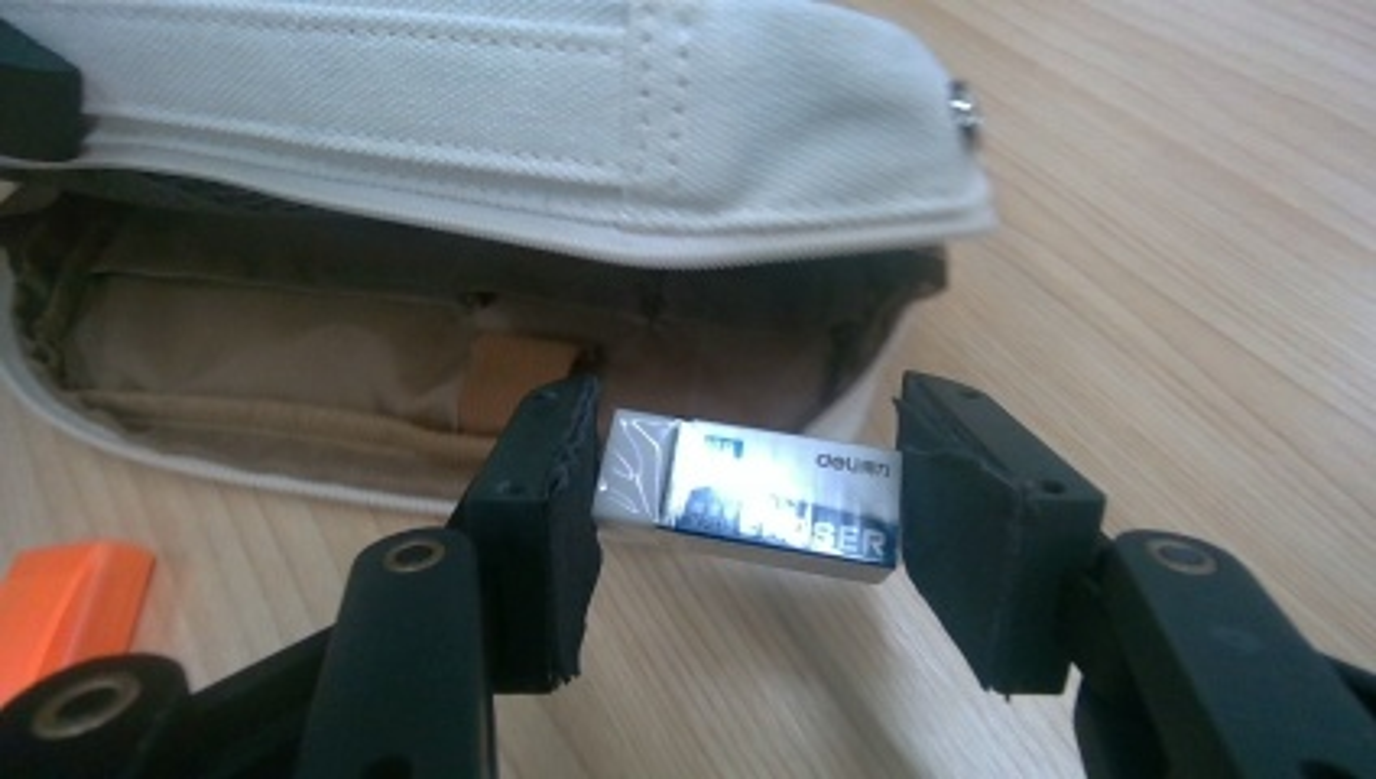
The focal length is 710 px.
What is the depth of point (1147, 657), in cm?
5.7
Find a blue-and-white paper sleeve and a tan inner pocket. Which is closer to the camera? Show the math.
Blue-and-white paper sleeve: pixel (748, 488), depth ≈ 8.4 cm
Tan inner pocket: pixel (277, 345), depth ≈ 16.9 cm
Comparison: 8.4 < 16.9
Answer: blue-and-white paper sleeve
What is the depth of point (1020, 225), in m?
0.17
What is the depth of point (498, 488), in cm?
7.1
